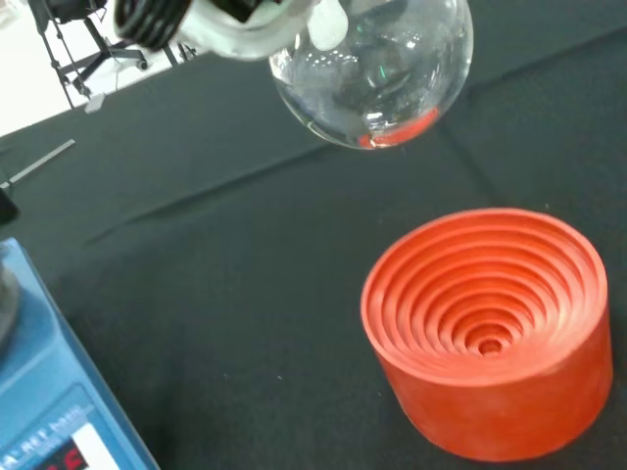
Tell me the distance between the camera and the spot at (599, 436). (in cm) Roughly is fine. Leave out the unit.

23

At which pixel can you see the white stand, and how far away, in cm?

not found

